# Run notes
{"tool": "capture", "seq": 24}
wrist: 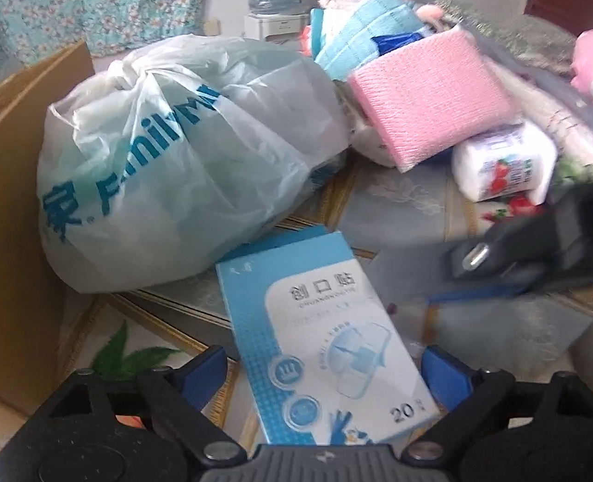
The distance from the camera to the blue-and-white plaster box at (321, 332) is 141 mm.
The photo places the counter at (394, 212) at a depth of 239 mm.
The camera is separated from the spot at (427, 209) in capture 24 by 239 mm.
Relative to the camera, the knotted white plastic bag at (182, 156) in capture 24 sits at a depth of 163 mm.
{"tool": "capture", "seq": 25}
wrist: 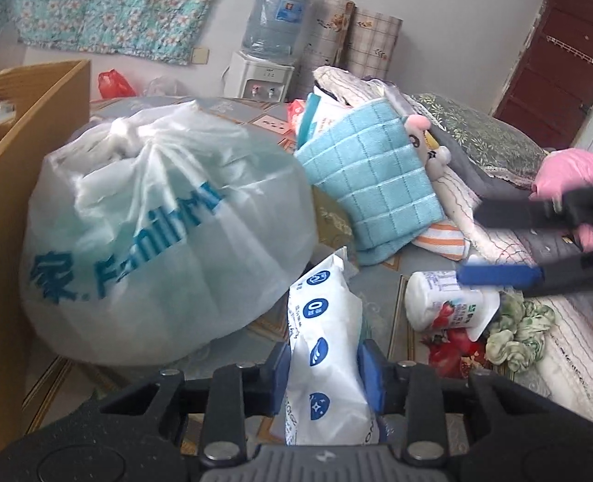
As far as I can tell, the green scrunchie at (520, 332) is 283 mm from the camera.
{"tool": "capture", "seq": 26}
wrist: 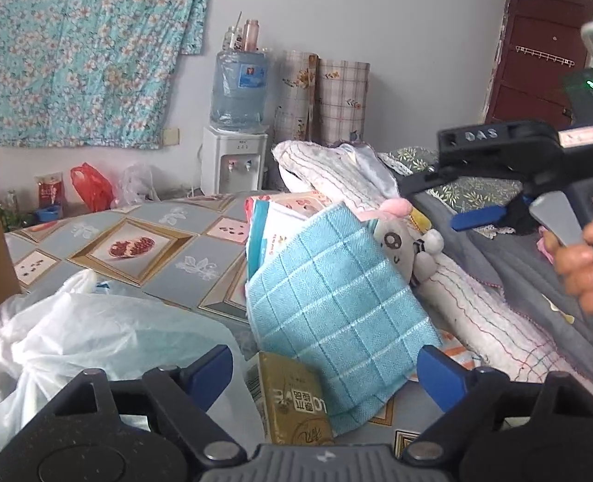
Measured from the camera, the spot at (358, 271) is 269 mm away.
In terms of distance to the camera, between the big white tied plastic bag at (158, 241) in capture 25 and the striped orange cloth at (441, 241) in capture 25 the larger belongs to the striped orange cloth.
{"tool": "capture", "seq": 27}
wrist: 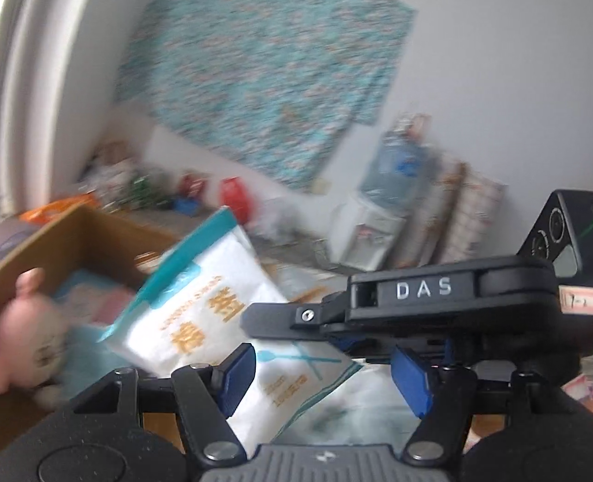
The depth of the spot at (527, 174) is 1806 mm.
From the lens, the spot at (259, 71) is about 1638 mm away.
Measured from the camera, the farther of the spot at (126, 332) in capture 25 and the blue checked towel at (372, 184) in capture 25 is the blue checked towel at (372, 184) in capture 25.
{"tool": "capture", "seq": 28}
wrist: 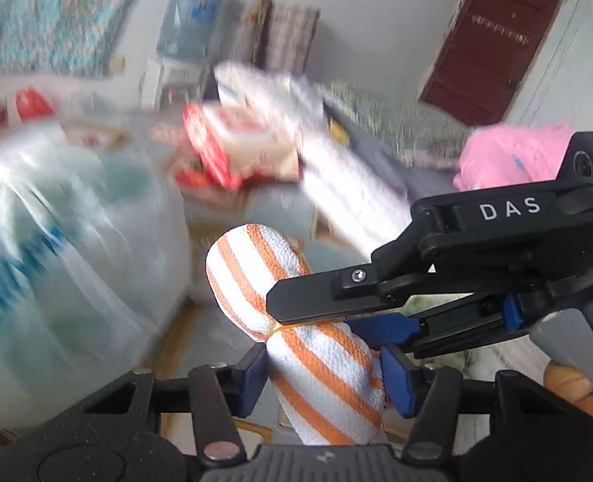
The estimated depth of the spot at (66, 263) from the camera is 146 mm.
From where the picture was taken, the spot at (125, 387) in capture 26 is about 86 mm away.
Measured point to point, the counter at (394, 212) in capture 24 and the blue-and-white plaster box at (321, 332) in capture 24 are 128 mm apart.
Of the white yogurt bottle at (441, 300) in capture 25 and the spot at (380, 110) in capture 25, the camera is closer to the white yogurt bottle at (441, 300) in capture 25.
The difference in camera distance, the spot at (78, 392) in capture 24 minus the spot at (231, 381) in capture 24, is -84 mm.
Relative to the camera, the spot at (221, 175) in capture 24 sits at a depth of 172 mm.
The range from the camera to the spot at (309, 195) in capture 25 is 262 mm.
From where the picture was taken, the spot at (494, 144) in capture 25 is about 651 mm away.
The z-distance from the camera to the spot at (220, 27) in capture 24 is 1559 mm.
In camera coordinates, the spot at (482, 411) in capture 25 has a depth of 68 mm.
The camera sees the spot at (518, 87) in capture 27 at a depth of 1615 mm.
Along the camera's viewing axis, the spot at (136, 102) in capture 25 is 461 mm out.
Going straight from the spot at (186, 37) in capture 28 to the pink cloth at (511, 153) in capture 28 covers 1468 mm.
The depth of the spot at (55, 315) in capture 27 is 267 mm.
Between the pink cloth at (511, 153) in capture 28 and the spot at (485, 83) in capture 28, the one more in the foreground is the pink cloth at (511, 153) in capture 28.
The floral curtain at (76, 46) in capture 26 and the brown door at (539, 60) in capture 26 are 2866 mm apart.
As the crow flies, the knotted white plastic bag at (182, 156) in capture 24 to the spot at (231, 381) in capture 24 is 113 mm.
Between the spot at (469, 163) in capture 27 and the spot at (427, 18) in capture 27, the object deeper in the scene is the spot at (469, 163) in capture 27.
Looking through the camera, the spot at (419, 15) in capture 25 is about 1640 mm away.
